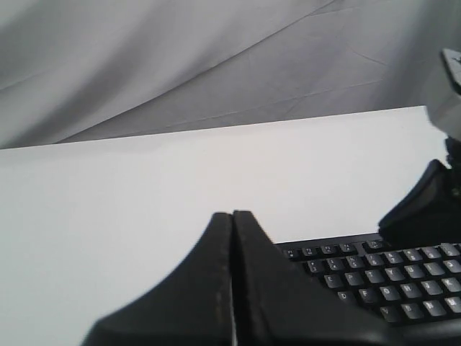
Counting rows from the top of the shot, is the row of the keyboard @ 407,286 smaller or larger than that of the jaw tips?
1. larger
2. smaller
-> 1. larger
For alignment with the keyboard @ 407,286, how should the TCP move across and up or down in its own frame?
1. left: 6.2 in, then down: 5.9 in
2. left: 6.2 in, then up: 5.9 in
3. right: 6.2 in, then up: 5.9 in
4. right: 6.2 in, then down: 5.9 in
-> 4. right: 6.2 in, then down: 5.9 in
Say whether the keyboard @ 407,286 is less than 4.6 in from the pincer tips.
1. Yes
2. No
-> 2. No
